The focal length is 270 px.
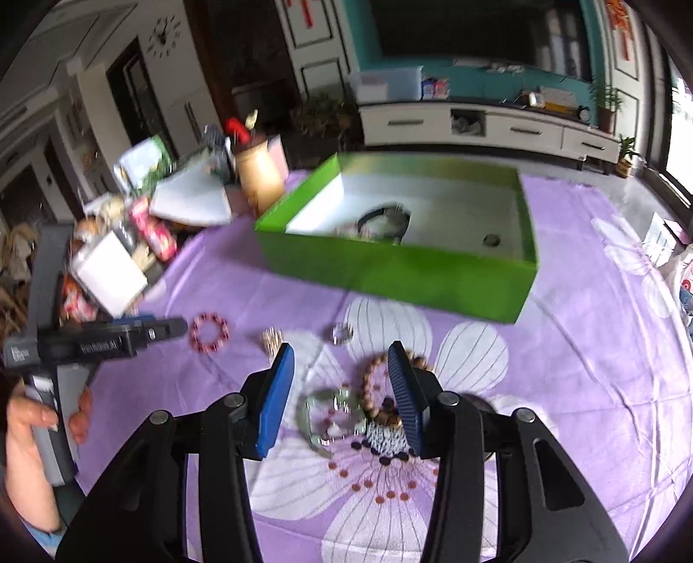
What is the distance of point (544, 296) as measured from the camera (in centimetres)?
21.8

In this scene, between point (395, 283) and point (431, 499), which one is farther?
point (395, 283)

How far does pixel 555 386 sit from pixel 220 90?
2.933m

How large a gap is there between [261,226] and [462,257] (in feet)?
0.683

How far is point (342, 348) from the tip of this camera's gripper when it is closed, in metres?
0.106

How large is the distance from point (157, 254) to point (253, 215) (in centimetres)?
21.2

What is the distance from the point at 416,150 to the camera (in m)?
1.643

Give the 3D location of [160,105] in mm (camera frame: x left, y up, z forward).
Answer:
(2051, 1978, 1970)

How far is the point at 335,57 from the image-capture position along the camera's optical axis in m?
1.464

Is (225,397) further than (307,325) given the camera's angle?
No

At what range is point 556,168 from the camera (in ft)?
4.173

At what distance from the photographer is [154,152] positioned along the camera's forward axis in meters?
0.485

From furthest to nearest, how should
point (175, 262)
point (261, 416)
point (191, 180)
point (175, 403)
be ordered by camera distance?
1. point (191, 180)
2. point (175, 262)
3. point (175, 403)
4. point (261, 416)

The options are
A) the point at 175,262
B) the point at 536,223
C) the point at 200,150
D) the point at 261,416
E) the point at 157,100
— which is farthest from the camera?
the point at 157,100

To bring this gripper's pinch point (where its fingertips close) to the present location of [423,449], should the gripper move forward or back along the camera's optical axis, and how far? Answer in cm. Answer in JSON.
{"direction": "back", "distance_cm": 6.4}

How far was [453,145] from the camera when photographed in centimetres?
153.1

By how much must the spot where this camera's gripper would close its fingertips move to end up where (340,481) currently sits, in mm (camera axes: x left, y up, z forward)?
(3, -105, 21)

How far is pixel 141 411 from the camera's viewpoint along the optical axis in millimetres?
208

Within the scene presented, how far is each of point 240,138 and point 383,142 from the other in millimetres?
1536

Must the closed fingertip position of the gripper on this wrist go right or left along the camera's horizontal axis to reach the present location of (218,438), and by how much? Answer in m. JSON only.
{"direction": "left", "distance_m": 0.035}

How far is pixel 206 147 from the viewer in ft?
1.661

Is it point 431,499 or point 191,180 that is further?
point 191,180

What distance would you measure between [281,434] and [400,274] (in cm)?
16.7

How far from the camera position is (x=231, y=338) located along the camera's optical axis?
0.865ft

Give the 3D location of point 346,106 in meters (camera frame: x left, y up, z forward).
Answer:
(-0.027, 1.232, 1.590)

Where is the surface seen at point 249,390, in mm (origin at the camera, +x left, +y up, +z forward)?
(34, -39, 87)

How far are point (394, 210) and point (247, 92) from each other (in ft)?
10.654
